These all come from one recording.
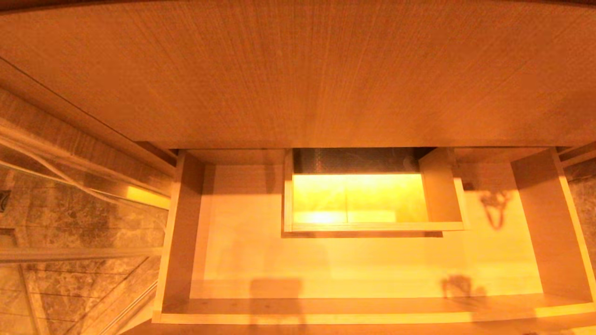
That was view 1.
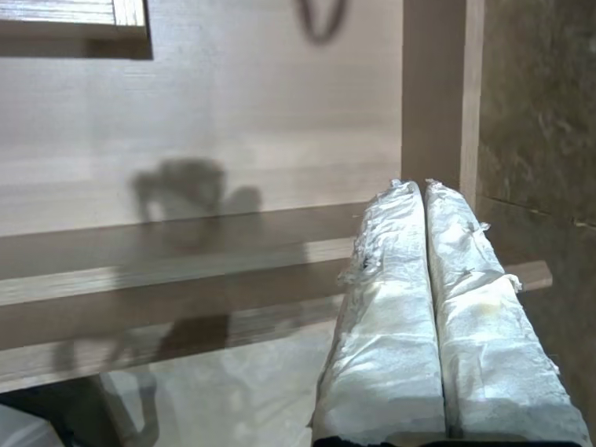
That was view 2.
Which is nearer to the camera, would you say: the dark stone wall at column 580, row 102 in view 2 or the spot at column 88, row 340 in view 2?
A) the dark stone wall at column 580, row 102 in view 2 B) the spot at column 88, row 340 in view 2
B
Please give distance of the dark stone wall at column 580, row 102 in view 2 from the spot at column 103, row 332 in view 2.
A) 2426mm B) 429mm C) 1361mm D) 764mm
B
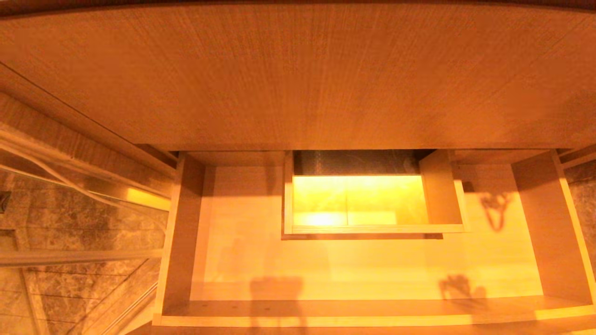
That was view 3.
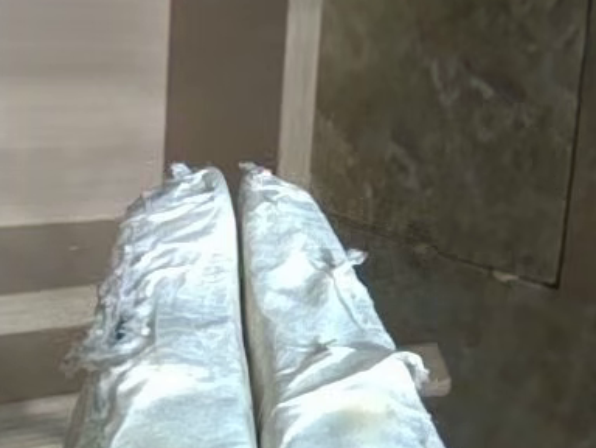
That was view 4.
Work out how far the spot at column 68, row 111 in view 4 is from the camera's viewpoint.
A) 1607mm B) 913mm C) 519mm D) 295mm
C
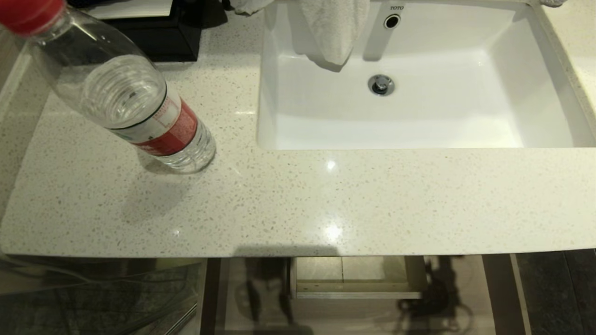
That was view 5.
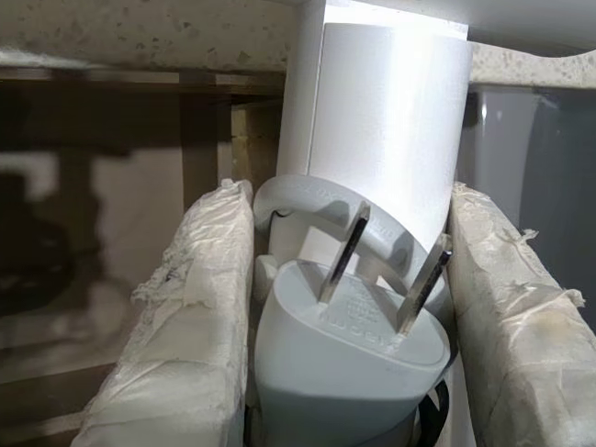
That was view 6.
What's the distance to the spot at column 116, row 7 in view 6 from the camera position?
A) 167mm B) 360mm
A
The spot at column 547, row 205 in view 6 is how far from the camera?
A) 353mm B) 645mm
B
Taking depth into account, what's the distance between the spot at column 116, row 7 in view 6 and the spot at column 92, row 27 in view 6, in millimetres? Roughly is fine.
9mm
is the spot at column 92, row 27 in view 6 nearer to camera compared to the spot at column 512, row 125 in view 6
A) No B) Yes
B
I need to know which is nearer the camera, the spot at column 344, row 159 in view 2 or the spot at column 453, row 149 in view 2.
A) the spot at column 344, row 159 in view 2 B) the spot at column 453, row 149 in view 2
B
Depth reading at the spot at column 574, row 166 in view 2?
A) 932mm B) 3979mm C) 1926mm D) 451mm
D
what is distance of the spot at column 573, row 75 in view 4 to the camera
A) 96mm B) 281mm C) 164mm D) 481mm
D
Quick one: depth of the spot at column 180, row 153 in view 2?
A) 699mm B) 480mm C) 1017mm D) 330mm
B
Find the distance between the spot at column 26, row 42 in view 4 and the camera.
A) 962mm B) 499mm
B
